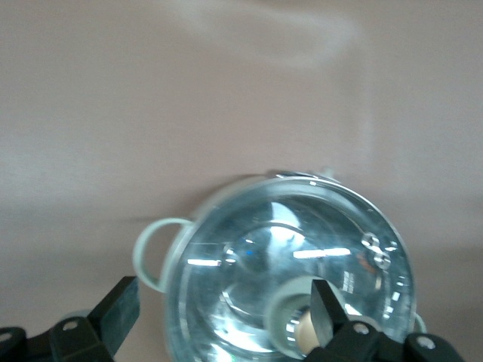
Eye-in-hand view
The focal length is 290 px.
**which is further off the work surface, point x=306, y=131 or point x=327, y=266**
point x=327, y=266

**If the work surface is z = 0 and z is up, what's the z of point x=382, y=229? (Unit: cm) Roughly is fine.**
13 cm

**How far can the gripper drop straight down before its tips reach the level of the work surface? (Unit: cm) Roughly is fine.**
24 cm

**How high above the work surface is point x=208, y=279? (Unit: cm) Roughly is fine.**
11 cm

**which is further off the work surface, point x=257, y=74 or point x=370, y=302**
point x=370, y=302

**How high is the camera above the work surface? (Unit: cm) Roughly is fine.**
40 cm

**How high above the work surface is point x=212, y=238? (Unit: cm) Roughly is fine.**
12 cm

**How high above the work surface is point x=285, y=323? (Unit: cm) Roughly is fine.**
19 cm

